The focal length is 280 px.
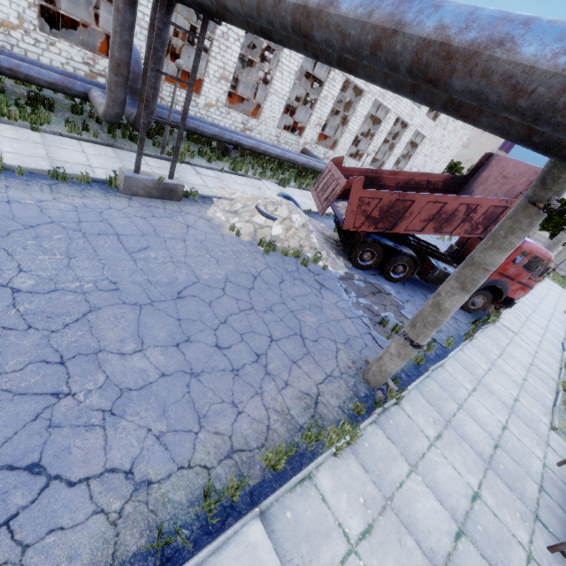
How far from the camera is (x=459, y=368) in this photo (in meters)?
8.75

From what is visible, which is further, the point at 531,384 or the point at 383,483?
the point at 531,384

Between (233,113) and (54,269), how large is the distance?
17.4 meters

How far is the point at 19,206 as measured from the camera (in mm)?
6082

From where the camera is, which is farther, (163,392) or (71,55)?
(71,55)

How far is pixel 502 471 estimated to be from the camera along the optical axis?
6.10 m

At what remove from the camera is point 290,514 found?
3.79 m

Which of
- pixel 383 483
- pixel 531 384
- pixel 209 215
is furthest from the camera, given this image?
pixel 531 384

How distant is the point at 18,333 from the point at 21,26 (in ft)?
49.5

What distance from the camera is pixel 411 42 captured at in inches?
96.8

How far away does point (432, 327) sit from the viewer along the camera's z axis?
525 cm

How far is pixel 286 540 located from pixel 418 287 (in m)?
11.5

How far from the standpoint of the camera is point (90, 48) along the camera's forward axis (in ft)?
50.9

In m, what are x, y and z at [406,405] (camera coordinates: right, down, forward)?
(2.80, 2.78, 6.42)

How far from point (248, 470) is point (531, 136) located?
16.8 ft

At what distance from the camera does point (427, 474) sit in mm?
5223

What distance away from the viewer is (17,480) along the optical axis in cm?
297

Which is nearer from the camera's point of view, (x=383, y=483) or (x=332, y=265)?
(x=383, y=483)

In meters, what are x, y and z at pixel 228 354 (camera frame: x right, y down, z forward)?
(-1.04, 1.36, 5.41)

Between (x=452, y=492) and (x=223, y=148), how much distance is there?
674 inches

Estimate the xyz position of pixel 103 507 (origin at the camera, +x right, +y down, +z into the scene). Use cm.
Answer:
(-196, 245, 309)

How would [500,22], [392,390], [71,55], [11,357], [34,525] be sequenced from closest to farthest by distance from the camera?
[500,22], [34,525], [11,357], [392,390], [71,55]

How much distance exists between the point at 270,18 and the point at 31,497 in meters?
6.29
